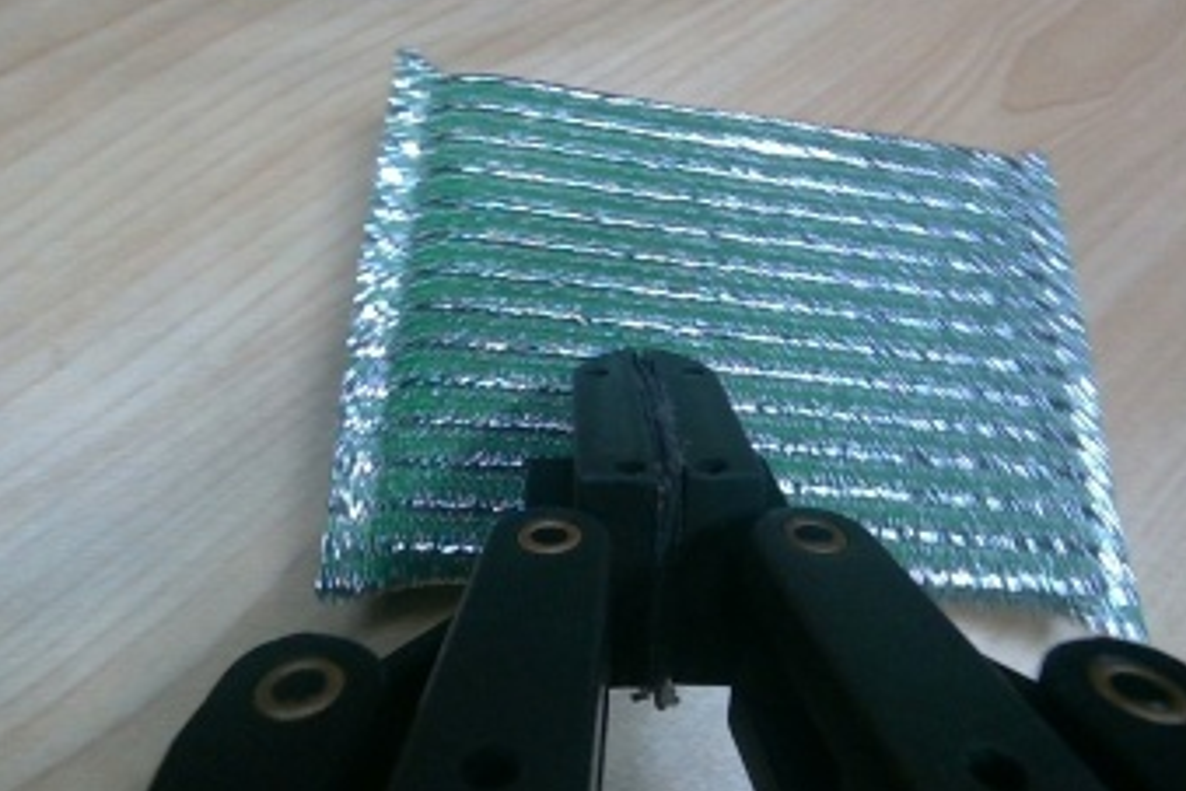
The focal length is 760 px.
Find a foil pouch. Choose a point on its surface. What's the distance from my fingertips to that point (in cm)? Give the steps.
Where the fingertips would meet: pixel (631, 443), depth ~ 11.4 cm
Foil pouch: pixel (830, 260), depth ~ 14.7 cm
Ahead = object depth - fingertip depth = 14.7 - 11.4 = 3.3 cm
Right of the fingertips ~ 4.1 cm
Down from the fingertips ~ -3.3 cm
Distance = sqrt(ahead**2 + right**2 + down**2) = sqrt(3.3**2 + 4.1**2 + (-3.3)**2) = 6.2 cm
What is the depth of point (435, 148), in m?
0.142
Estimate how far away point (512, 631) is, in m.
0.061
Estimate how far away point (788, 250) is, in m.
0.146
